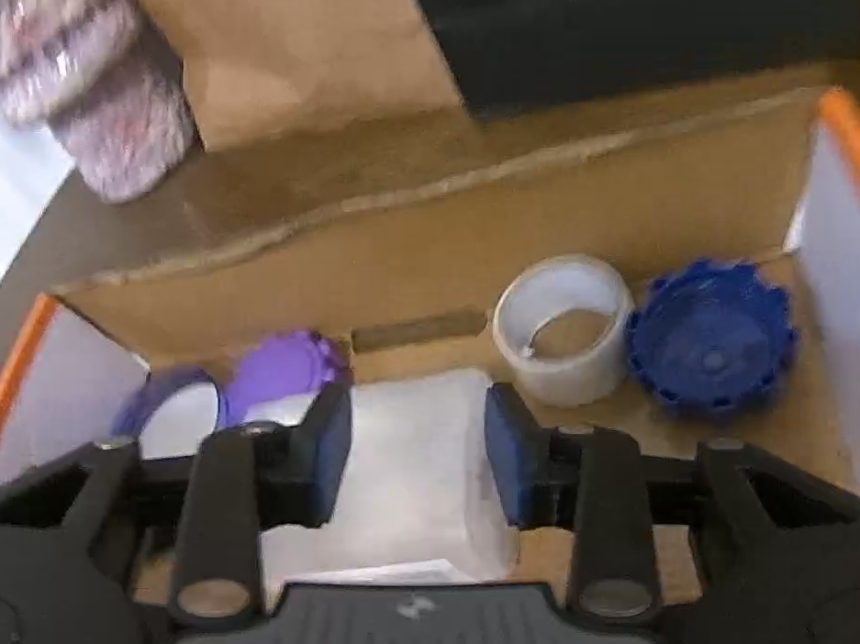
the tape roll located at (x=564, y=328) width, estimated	0.04 metres
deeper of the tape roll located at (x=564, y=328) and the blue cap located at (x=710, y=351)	the tape roll
